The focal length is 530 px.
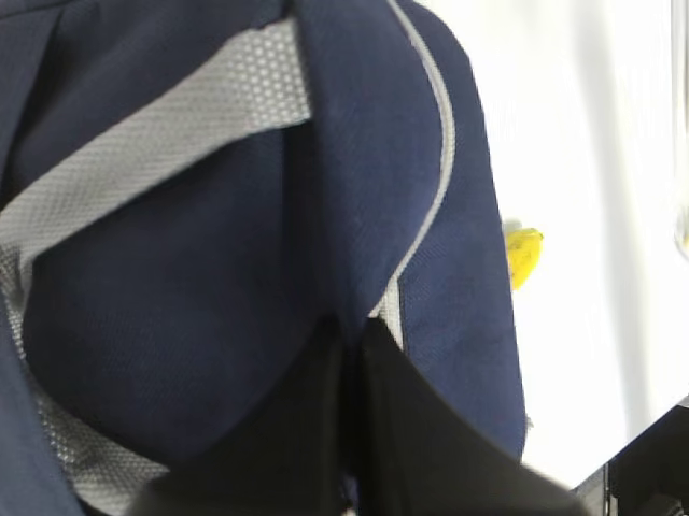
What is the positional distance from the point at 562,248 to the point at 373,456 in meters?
0.503

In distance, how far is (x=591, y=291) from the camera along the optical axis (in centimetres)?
56.0

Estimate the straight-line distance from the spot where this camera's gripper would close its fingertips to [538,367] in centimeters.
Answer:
44.9

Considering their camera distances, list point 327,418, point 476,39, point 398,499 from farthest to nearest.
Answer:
point 476,39, point 327,418, point 398,499

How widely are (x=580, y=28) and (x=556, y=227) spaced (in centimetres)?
20.2

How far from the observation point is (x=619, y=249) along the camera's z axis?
58.4 cm

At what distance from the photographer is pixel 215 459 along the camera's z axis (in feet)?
0.211

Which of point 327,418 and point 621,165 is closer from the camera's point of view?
point 327,418

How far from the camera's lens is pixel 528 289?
20.11 inches

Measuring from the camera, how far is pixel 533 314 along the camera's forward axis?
0.515 metres

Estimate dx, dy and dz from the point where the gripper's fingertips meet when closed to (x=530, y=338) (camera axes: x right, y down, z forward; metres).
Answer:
(0.177, 0.062, 0.392)

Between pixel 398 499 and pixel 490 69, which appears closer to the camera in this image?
pixel 398 499

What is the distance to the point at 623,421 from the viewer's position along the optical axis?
0.590 metres

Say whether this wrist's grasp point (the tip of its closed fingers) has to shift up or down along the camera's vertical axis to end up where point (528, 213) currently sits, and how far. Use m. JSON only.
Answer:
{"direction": "up", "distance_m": 0.058}

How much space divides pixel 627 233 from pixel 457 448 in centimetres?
60.1

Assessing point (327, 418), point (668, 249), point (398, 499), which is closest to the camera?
point (398, 499)

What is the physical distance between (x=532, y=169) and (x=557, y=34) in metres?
0.135

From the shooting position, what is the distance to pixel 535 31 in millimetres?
501

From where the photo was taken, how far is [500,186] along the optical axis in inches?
19.01

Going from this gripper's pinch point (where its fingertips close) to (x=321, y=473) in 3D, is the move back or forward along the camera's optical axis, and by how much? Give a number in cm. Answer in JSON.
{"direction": "back", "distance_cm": 5.9}

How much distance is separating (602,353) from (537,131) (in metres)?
0.250

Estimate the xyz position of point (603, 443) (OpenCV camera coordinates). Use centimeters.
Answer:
(27.7, 21.7, 57.0)

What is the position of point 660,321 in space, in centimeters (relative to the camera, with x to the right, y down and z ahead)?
(37.2, 9.6, 62.8)

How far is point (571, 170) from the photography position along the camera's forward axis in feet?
1.755

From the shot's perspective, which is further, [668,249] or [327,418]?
[668,249]

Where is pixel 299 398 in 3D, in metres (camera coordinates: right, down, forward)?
(-0.007, 0.025, 0.082)
